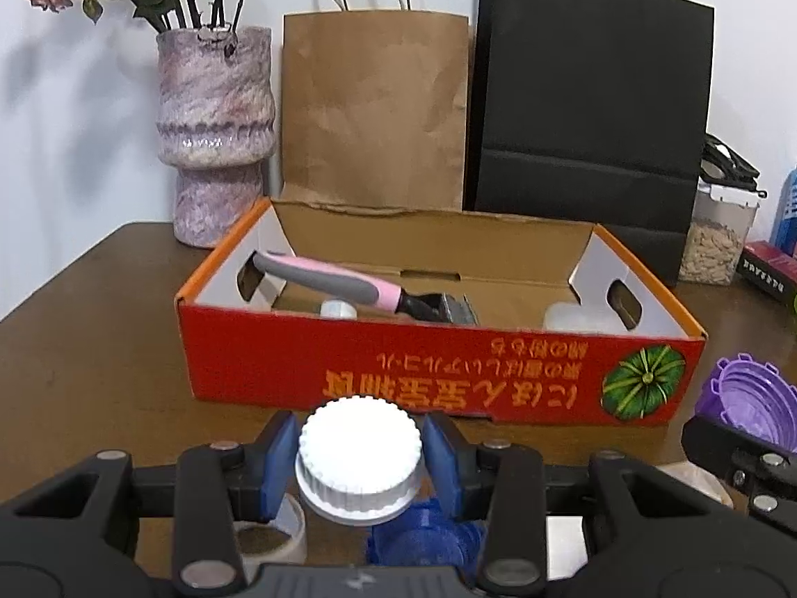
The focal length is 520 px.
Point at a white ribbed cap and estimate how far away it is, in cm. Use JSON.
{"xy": [359, 454], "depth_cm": 13.8}
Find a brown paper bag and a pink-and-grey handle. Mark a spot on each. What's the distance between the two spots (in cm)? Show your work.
Brown paper bag: at (371, 83), depth ~ 51.5 cm
Pink-and-grey handle: at (336, 281), depth ~ 37.4 cm
Offset in the image plane ~ 21.4 cm
Depth offset = 51.5 - 37.4 = 14.1 cm
Distance = sqrt(offset in the image plane**2 + depth offset**2) = sqrt(21.4**2 + 14.1**2) = 25.6 cm
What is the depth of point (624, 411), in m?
0.298
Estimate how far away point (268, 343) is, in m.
0.291
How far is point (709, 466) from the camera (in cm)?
14.7
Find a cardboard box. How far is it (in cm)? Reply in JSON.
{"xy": [266, 350], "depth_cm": 29.3}
